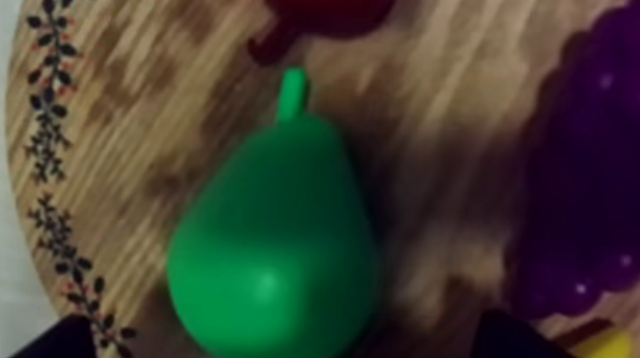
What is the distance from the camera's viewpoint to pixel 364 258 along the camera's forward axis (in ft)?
0.57

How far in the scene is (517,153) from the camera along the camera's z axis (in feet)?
0.64

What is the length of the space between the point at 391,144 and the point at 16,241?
0.18 m

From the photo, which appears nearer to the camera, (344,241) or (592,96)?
(592,96)

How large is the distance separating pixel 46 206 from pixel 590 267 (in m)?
0.22

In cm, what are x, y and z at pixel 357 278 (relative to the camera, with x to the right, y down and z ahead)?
(1.2, 3.0, 17.2)

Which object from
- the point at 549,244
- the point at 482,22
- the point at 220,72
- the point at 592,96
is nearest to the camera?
the point at 592,96

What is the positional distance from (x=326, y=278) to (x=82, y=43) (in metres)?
0.14

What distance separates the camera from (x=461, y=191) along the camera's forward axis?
20.2 centimetres

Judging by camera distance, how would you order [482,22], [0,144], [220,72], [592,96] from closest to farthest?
[592,96]
[482,22]
[220,72]
[0,144]

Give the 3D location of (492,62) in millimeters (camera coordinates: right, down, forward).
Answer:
(62, -42, 194)

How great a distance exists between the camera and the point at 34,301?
24.9 centimetres

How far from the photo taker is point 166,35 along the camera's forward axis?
21.5 cm

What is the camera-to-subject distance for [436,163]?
203 millimetres

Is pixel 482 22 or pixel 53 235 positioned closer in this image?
pixel 482 22

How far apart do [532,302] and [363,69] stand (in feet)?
0.33

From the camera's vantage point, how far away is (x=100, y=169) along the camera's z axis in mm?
224

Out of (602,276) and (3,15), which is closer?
(602,276)

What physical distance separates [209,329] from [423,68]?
0.380 feet

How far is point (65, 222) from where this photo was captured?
9.00 inches

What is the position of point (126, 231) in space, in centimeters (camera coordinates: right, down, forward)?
(-8.0, 2.1, 22.6)

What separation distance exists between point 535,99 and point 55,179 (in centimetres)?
19.6

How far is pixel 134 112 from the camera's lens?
0.723 ft
